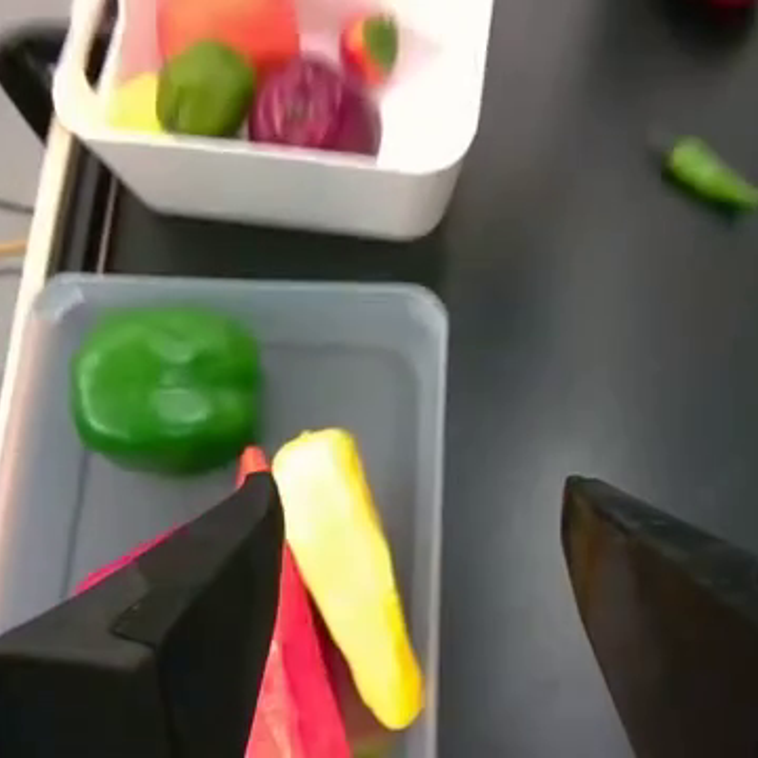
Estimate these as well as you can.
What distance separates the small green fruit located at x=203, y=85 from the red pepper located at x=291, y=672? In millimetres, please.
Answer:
253
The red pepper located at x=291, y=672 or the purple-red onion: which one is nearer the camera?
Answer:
red pepper
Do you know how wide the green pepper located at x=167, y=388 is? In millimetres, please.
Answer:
79
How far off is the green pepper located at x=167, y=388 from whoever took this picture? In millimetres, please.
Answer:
284
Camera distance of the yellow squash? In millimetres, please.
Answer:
265
